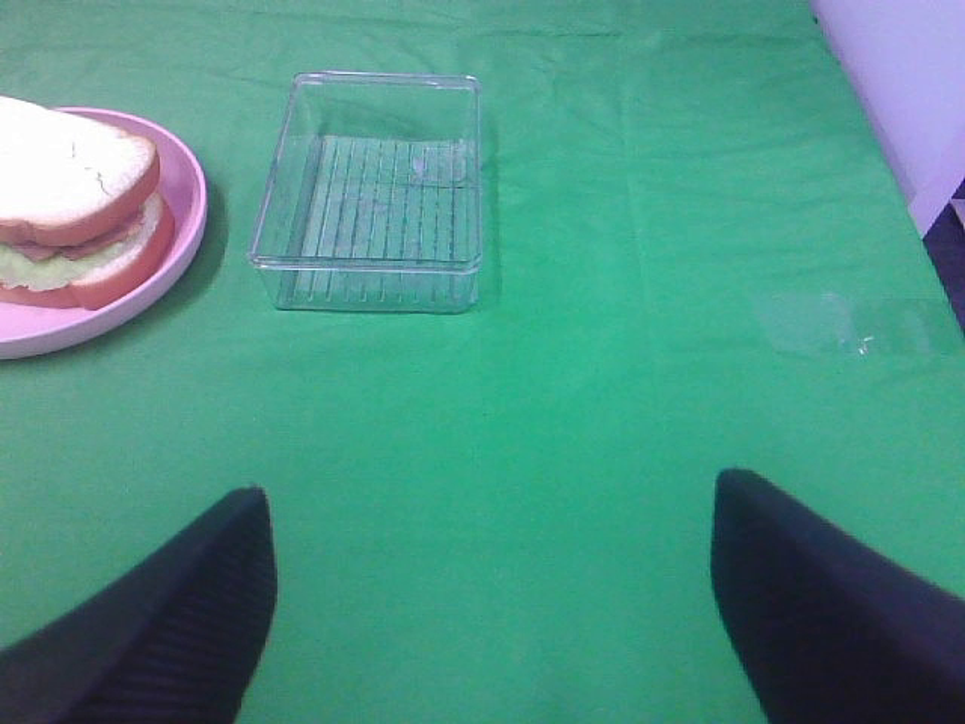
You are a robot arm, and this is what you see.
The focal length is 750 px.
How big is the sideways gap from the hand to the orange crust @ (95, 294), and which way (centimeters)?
left by 21.6 cm

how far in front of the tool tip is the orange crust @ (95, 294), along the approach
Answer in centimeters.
32.2 cm

